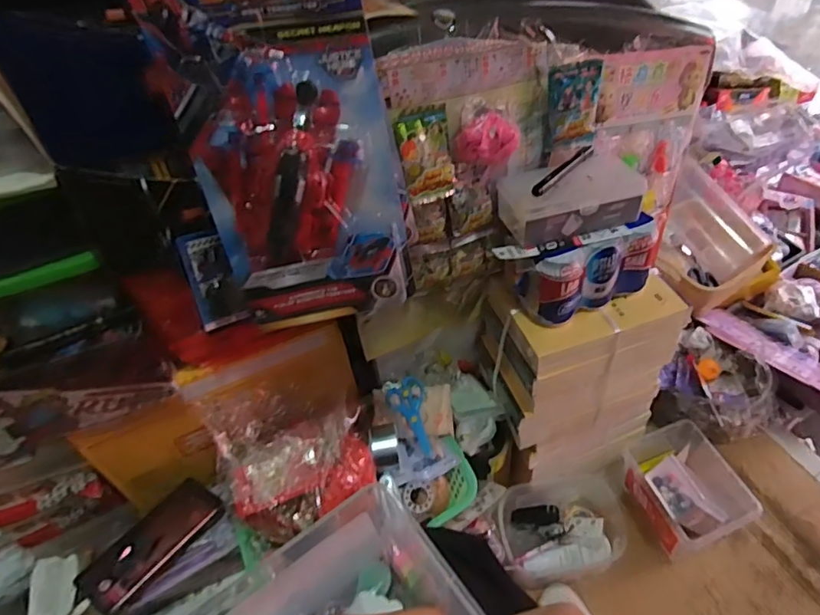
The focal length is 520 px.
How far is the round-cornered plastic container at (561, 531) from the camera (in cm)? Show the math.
Edge pixels: (502, 542), (623, 517)
Actual size ≈ 21.2 cm
Apparent size = sqrt((623 - 502)^2 + (542 - 517)^2) = 124 px
Distance from the camera = focal length * actual size / apparent size = 520 * 21.2 / 124 = 88.9 cm
